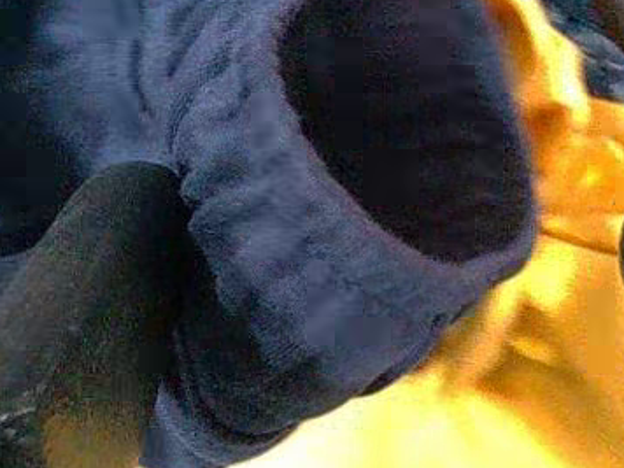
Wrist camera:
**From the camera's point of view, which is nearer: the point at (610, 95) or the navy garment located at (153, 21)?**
the navy garment located at (153, 21)

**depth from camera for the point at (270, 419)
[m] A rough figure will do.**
0.09 meters

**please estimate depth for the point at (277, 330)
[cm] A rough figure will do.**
8 centimeters

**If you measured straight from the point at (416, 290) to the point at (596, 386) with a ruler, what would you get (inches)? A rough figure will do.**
3 inches

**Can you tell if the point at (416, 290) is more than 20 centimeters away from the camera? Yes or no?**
no

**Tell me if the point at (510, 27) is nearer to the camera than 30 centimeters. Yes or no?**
yes

